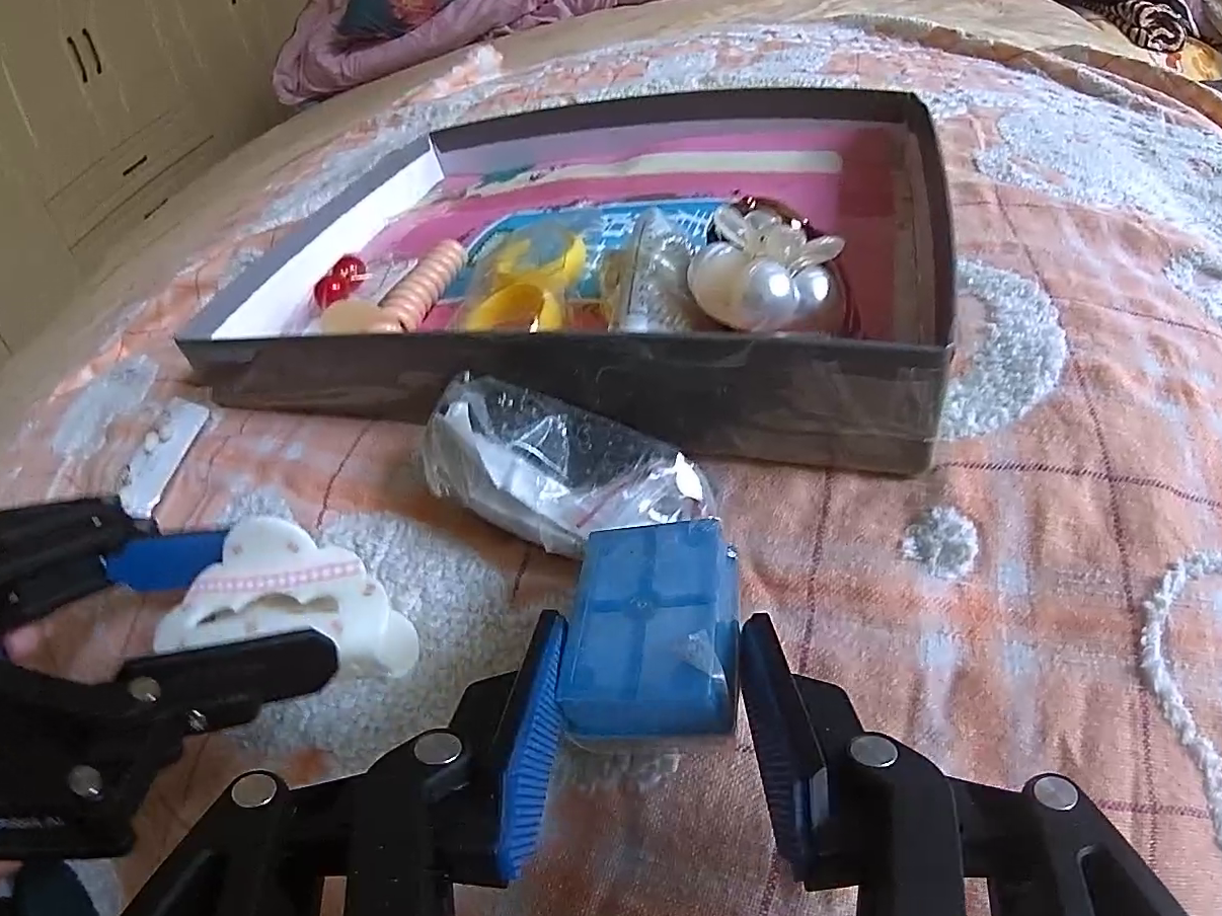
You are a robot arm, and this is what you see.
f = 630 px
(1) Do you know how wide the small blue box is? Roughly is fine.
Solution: About 3 cm across.
